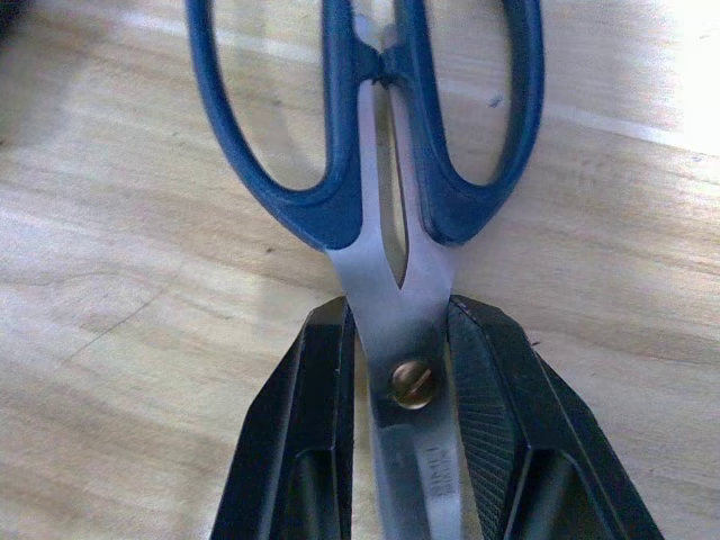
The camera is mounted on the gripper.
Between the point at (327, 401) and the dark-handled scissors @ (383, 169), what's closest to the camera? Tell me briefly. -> I'd say the point at (327, 401).
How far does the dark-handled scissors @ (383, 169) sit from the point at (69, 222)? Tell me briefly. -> Roughly 8.1 centimeters in a straight line.
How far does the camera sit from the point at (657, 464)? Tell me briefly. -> Looks like 10.2 centimeters.
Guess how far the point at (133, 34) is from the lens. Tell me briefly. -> It's about 11.8 centimeters away.
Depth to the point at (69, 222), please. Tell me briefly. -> Maybe 11.2 centimeters.
